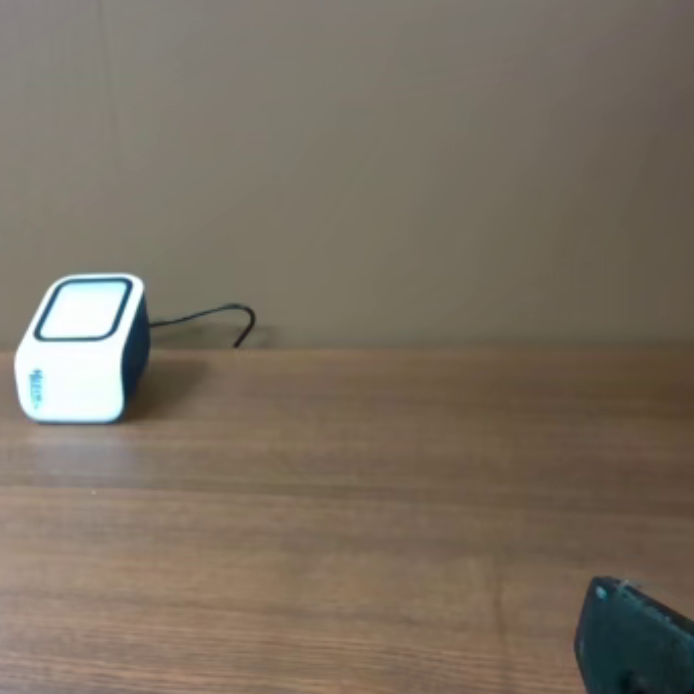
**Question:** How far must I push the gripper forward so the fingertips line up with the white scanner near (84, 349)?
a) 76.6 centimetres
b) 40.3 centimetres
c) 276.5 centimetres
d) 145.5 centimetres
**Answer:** b

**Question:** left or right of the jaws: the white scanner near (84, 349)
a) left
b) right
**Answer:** a

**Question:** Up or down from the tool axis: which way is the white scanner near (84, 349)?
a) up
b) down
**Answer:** b

